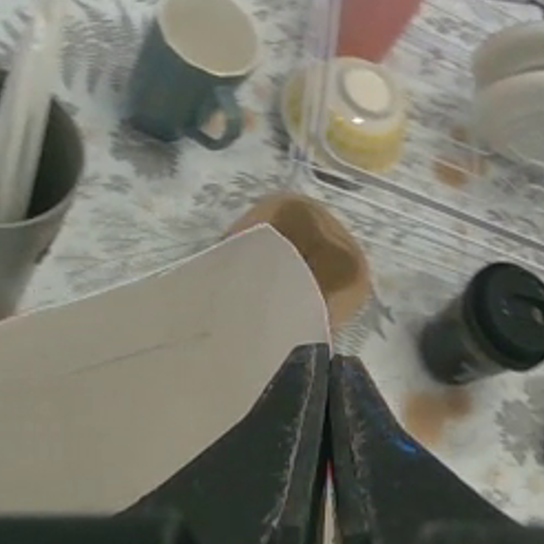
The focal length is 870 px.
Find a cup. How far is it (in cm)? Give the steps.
Position in the image: (197, 56)
Endpoints: (141, 52), (243, 78)
Size in the image = sqrt((243 - 141)**2 + (78 - 52)**2) = 105 px
Actual size ~ 7.9 cm
Distance = focal length * actual size / size in the image = 870 * 7.9 / 105 = 65.5 cm
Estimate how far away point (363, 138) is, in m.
0.74
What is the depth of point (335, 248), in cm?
66.5
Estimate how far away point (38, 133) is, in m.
0.50
